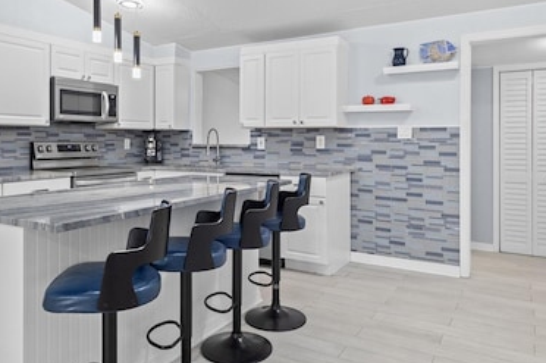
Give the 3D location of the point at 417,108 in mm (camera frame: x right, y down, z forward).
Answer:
(1337, -697, 4232)

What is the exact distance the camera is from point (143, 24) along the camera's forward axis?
15.1 feet

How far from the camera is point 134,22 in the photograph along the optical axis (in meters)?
4.58

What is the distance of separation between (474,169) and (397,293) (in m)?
2.30

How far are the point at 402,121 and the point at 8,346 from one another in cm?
363

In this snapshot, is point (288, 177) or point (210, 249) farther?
point (288, 177)

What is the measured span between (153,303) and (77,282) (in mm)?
801

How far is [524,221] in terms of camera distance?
5.10 meters

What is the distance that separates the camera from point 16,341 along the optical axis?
1.67m

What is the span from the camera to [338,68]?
423 centimetres

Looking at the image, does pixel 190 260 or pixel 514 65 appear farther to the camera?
pixel 514 65

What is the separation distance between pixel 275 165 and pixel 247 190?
2.30 meters

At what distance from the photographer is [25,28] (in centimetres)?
386

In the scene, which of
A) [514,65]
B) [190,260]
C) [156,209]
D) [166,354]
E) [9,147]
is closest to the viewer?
[156,209]

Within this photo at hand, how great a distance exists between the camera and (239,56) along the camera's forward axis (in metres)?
4.86

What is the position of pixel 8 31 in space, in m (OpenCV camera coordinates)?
(-2.26, -1.28, 3.58)

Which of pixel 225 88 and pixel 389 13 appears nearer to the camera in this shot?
pixel 389 13

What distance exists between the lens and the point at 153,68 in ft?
16.8

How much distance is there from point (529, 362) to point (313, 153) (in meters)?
2.64

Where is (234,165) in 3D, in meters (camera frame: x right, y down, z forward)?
(-0.46, -0.20, 5.17)

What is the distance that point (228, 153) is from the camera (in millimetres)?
5251

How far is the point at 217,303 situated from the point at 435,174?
2.39 meters

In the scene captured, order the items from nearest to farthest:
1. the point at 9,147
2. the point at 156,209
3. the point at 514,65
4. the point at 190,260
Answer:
1. the point at 156,209
2. the point at 190,260
3. the point at 9,147
4. the point at 514,65
